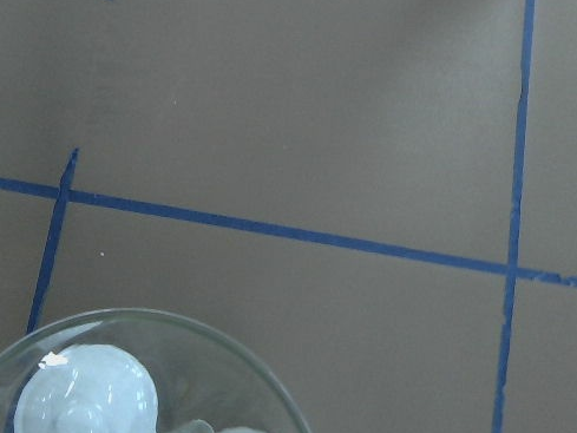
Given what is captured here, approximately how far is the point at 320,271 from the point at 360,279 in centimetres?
3.6

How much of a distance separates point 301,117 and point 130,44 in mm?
162

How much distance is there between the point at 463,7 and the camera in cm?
52.5

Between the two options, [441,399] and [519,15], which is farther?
[519,15]

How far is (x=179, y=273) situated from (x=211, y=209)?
0.196 ft

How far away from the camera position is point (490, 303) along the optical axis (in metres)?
0.491

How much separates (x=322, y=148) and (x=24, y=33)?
0.901ft

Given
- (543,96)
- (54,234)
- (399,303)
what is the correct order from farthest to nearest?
(543,96), (399,303), (54,234)

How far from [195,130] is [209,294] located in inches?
5.57

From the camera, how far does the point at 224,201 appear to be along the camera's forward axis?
46.8 centimetres

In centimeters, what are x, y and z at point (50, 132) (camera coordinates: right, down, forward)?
(-19.9, -7.0, 45.6)

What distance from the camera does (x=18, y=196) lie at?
1.460 feet

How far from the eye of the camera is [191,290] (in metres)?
0.454

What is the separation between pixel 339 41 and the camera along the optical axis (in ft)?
1.651

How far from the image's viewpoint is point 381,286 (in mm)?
478

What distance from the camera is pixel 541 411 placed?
484mm

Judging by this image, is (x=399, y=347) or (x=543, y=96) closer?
(x=399, y=347)

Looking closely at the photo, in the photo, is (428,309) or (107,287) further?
(428,309)

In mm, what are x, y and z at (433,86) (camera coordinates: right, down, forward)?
(135, -121, 510)

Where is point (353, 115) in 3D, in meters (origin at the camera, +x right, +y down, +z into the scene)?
(0.059, -0.092, 0.496)

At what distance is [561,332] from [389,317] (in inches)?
6.31

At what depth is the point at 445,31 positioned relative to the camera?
0.519 m

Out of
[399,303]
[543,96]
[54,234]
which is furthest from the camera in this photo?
[543,96]
